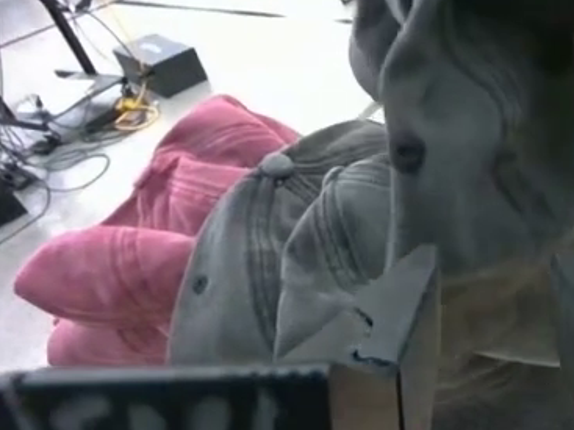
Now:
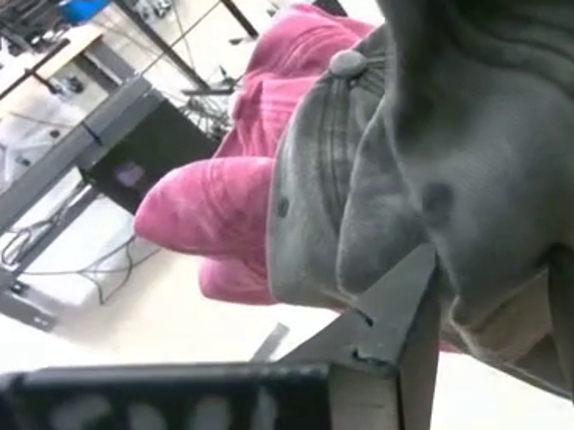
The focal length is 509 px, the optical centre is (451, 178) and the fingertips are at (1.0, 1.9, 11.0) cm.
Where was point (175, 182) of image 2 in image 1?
[77, 243]
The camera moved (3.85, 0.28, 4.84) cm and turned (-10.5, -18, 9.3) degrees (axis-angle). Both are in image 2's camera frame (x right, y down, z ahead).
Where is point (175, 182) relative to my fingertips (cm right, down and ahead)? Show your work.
In image 1: (77, 243)
Lens distortion: small
Corrected for the turn = (77, 243) rotated by (10.5, 18, -9.3) degrees = (291, 185)
Shift in x = 291 - 175 = 116 px
Pixels from centre = 291 - 451 = -160 px
Depth = (focal length × move right - pixels from centre × move ahead) / shift = (509 × 3.85 - (-160) × 4.84) / 116 = (1959.65 - (-774.4)) / 116 = 2734.05 / 116 = 23.6 cm
Right of the camera = (x - centre x) × depth / focal length = (175 - 451) × 23.6 / 509 = -12.8 cm
Down from the camera = (y - centre y) × depth / focal length = (182 - 178) × 23.6 / 509 = 0.2 cm
From the fingertips = (right, down, depth) - fingertips = (-12.8, 0.2, 23.6) - (1.0, 1.9, 11.0) = (-13.8, -1.7, 12.6) cm
Between the fingers? no
